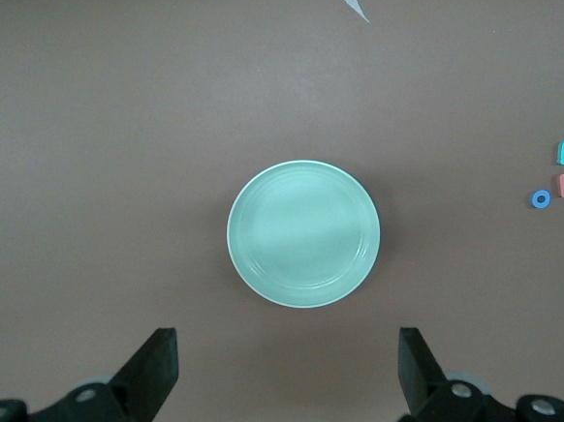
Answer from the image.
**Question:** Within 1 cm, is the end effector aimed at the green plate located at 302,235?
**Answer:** no

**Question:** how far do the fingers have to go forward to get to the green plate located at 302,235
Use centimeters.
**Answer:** approx. 34 cm

